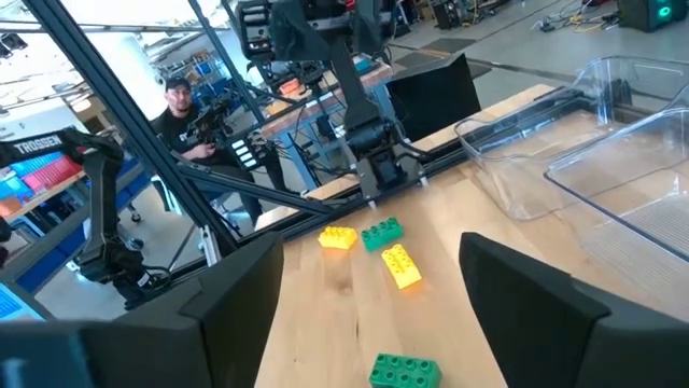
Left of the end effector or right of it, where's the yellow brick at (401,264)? right
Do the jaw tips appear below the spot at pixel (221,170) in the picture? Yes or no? Yes.
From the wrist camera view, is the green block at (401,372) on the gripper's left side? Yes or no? no
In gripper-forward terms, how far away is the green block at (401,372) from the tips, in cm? The green block at (401,372): 15.4 cm.
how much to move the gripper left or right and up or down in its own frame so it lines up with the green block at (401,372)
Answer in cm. You'd move 4.5 cm right and 22.4 cm down.
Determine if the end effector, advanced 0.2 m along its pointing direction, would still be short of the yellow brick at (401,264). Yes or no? yes
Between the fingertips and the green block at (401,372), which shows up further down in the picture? In the picture, the green block at (401,372) appears further down.
